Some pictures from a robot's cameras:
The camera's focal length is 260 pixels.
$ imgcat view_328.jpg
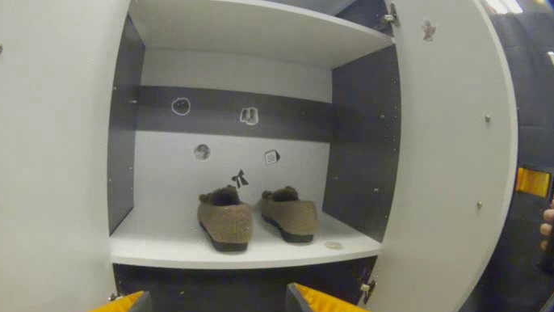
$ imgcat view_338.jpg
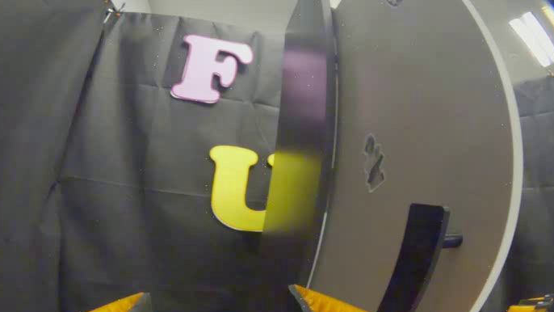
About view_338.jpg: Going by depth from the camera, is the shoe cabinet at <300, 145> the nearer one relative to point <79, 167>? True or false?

true

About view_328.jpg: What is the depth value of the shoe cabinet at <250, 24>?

The camera is separated from the shoe cabinet at <250, 24> by 46.3 centimeters.

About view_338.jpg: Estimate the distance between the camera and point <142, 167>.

The estimated depth of point <142, 167> from the camera is 81.6 centimeters.

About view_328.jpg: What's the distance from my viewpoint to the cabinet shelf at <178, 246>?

Looking through the camera, the cabinet shelf at <178, 246> is about 40.7 centimeters away.

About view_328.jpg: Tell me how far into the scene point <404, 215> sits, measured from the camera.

From the lens, point <404, 215> is about 44.9 centimeters away.

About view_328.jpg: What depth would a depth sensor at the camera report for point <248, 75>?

Judging by eye, point <248, 75> is 67.0 centimeters from the camera.

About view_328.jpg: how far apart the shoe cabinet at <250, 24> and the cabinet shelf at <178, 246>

The shoe cabinet at <250, 24> and the cabinet shelf at <178, 246> sit about 50.8 centimeters from each other.

